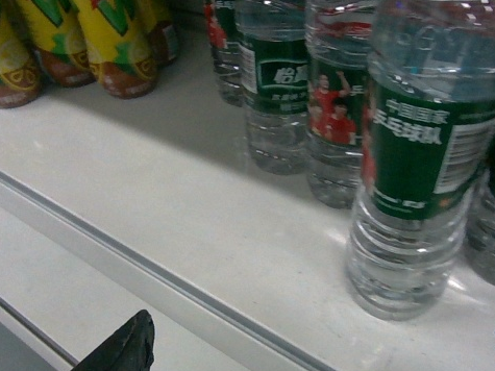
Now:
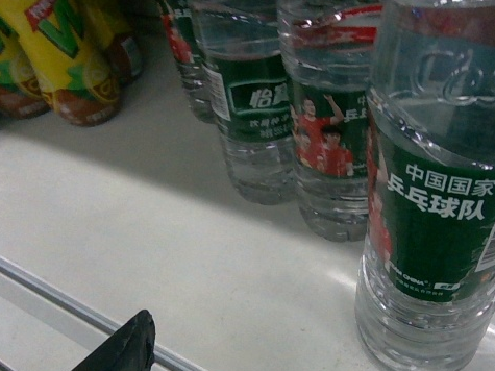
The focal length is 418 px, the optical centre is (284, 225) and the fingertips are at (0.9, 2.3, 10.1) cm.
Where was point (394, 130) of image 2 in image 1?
[381, 75]
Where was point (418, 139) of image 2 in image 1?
[396, 79]
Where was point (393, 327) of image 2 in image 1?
[372, 254]
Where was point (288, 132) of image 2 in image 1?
[303, 108]
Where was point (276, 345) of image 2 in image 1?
[276, 282]
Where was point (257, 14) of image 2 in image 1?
[290, 3]
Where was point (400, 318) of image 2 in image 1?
[378, 242]
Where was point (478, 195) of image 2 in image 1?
[436, 123]
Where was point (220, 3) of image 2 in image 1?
out of view
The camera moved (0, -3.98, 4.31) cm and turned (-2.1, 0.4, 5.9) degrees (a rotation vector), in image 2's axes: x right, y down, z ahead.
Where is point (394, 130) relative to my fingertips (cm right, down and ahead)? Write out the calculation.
Same point in image 1: (381, 75)
Lens distortion: small
Corrected for the turn = (381, 75) rotated by (2.1, -0.4, -5.9) degrees = (362, 49)
Shift in y = 49 - 130 = -81 px
Pixels from centre = 49 - 225 = -176 px
Depth = (focal length · move down - pixels from centre · move ahead) / shift = (418 · (-3.98) - (-176) · 4.31) / (-81) = (-1663.64 - (-758.56)) / (-81) = -905.08 / (-81) = 11.2 cm
Right of the camera = (x - centre x) · depth / focal length = (394 - 284) · 11.2 / 418 = 2.9 cm
Down from the camera = (y - centre y) · depth / focal length = (130 - 225) · 11.2 / 418 = -2.5 cm
Offset = (right, down, depth) - fingertips = (2.9, -2.5, 11.2) - (0.9, 2.3, 10.1) = (2.0, -4.8, 1.1) cm
Between the fingers? no
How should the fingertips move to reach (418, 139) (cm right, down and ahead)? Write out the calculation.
Same point in image 1: (396, 79)
Lens distortion: small
Corrected for the turn = (396, 79) rotated by (2.1, -0.4, -5.9) degrees = (378, 51)
Shift in y = 51 - 139 = -88 px
Pixels from centre = 51 - 225 = -174 px
Depth = (focal length · move down - pixels from centre · move ahead) / shift = (418 · (-3.98) - (-174) · 4.31) / (-88) = (-1663.64 - (-749.94)) / (-88) = -913.7 / (-88) = 10.4 cm
Right of the camera = (x - centre x) · depth / focal length = (418 - 284) · 10.4 / 418 = 3.3 cm
Down from the camera = (y - centre y) · depth / focal length = (139 - 225) · 10.4 / 418 = -2.1 cm
Offset = (right, down, depth) - fingertips = (3.3, -2.1, 10.4) - (0.9, 2.3, 10.1) = (2.4, -4.4, 0.3) cm
Between the fingers? no
